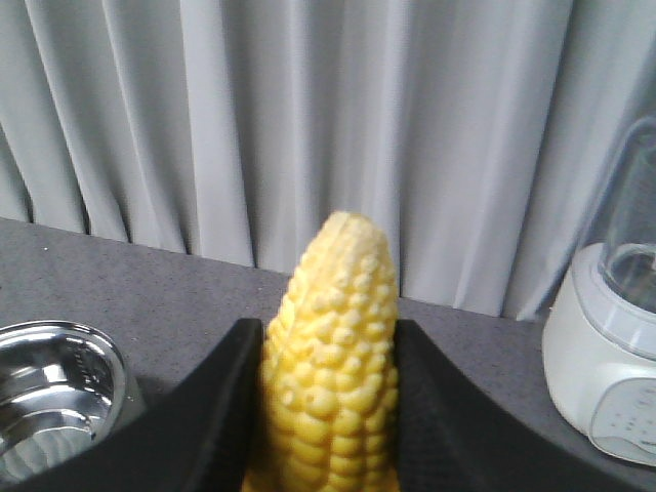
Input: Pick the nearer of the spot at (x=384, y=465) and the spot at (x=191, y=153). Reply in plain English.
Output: The spot at (x=384, y=465), by the look of it.
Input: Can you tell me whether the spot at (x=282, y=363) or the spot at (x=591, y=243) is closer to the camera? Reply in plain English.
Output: The spot at (x=282, y=363) is closest.
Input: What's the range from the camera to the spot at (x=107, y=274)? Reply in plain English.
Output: I'd estimate 84.4cm.
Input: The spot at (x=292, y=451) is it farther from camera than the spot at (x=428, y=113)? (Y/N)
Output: N.
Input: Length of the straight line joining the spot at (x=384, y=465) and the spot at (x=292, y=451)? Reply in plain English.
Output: Around 3.8cm, point to point.
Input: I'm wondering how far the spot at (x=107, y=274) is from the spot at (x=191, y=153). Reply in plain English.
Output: It comes to 25.2cm.
